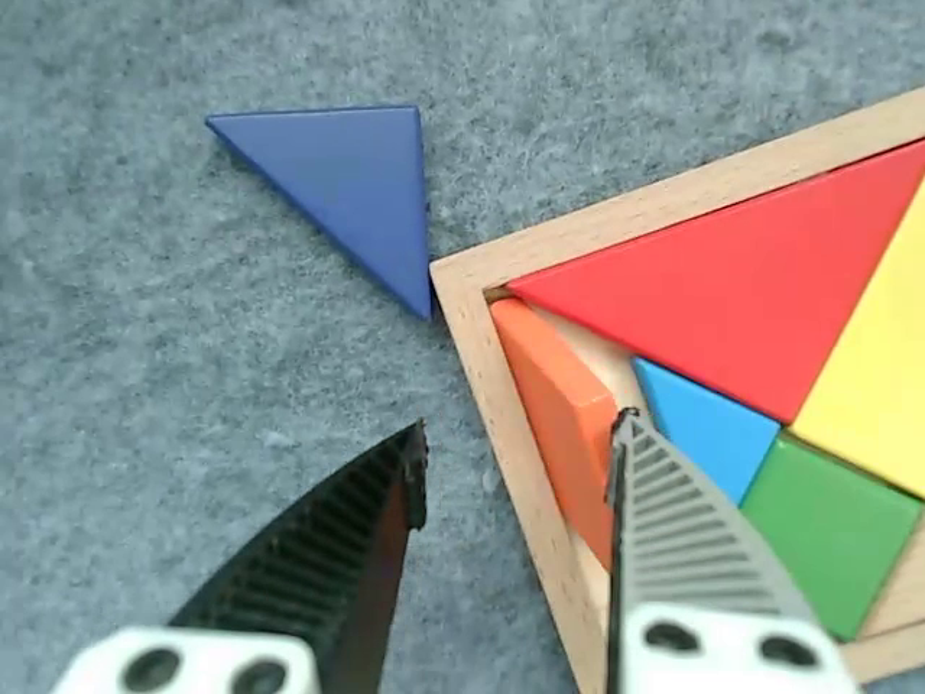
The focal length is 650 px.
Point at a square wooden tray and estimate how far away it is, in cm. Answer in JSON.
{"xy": [470, 278], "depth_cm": 14.1}
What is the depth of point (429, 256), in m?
0.15
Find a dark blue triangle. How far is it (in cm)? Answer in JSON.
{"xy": [349, 165], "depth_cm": 14.0}
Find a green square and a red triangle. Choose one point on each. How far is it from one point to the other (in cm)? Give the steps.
Green square: at (836, 527), depth ≈ 14.0 cm
Red triangle: at (737, 297), depth ≈ 13.8 cm
Difference in the image plane ≈ 5.4 cm
Depth difference = 14.0 − 13.8 = 0.2 cm
Distance = √(difference in the image plane² + depth difference²) = √(5.4² + 0.2²) = 5.4 cm
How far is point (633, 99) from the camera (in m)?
0.15
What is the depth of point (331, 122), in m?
0.14
